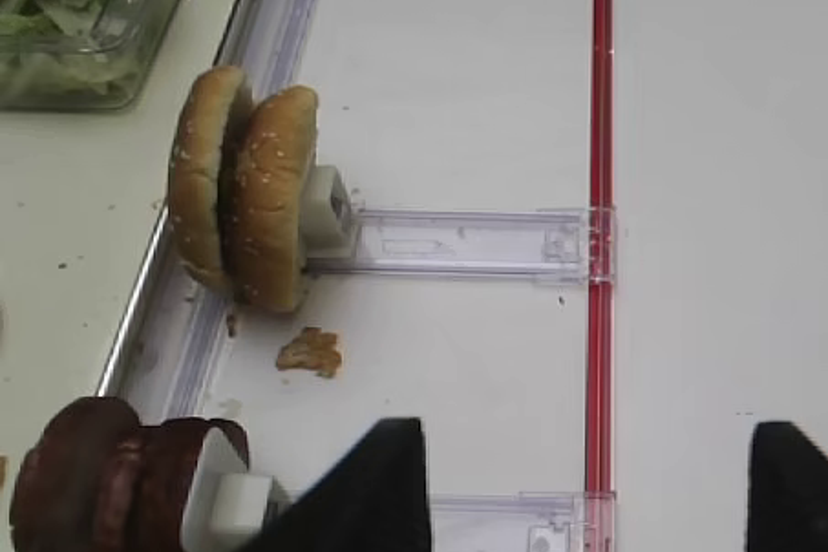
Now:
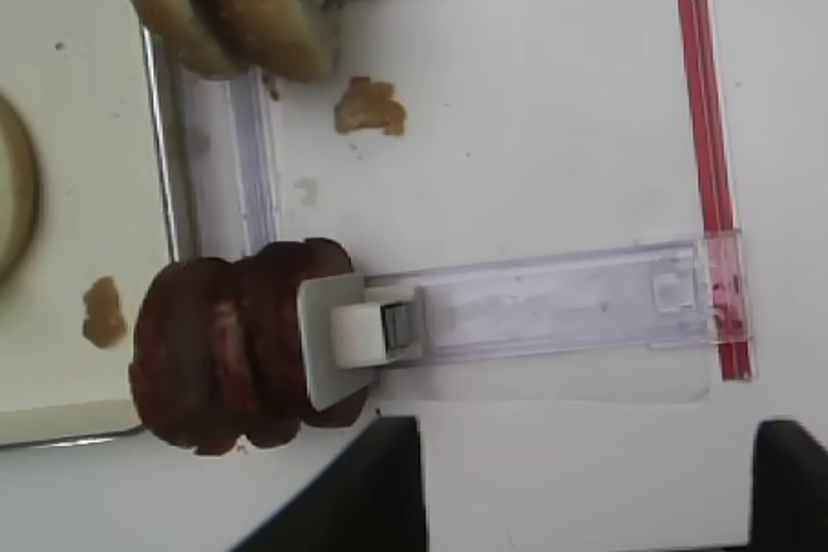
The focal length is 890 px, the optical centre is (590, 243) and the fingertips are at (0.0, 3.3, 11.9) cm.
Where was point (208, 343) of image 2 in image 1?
[102, 469]
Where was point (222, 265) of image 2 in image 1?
[135, 422]
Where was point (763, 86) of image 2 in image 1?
[648, 387]
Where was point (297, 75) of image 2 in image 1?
[265, 298]
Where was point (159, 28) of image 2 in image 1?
[182, 208]
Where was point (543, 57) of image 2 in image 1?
[471, 337]
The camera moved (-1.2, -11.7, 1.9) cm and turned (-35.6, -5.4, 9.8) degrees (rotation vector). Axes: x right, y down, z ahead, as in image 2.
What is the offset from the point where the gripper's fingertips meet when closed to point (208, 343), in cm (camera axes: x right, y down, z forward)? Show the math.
Match in image 1: (102, 469)
Lens distortion: small
Without the rotation = (102, 469) rotated by (35.6, 5.4, -9.8) degrees = (198, -26)
Shift in y = -26 - 343 = -369 px
Pixels from centre = -26 - 243 = -269 px
Depth = (focal length · move down - pixels from centre · move ahead) / shift = (890 · (-11.7) - (-269) · 1.9) / (-369) = (-10413 - (-511.1)) / (-369) = -9901.9 / (-369) = 26.8 cm
Right of the camera = (x - centre x) · depth / focal length = (208 - 590) · 26.8 / 890 = -11.5 cm
Down from the camera = (y - centre y) · depth / focal length = (343 - 243) · 26.8 / 890 = 3.0 cm
From the fingertips = (right, down, depth) - fingertips = (-11.5, 3.0, 26.8) - (0.0, 3.3, 11.9) = (-11.5, -0.3, 14.9) cm
Is that point where the fingertips would close? no
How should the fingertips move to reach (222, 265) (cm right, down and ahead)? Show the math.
Match in image 1: (135, 422)
Lens distortion: small
Without the rotation = (135, 422) rotated by (35.6, 5.4, -9.8) degrees = (208, -77)
Shift in y = -77 - 265 = -342 px
Pixels from centre = -77 - 243 = -320 px
Depth = (focal length · move down - pixels from centre · move ahead) / shift = (890 · (-11.7) - (-320) · 1.9) / (-342) = (-10413 - (-608)) / (-342) = -9805 / (-342) = 28.7 cm
Right of the camera = (x - centre x) · depth / focal length = (222 - 590) · 28.7 / 890 = -11.9 cm
Down from the camera = (y - centre y) · depth / focal length = (265 - 243) · 28.7 / 890 = 0.7 cm
From the fingertips = (right, down, depth) - fingertips = (-11.9, 0.7, 28.7) - (0.0, 3.3, 11.9) = (-11.9, -2.6, 16.8) cm
Is that point where the fingertips would close? no
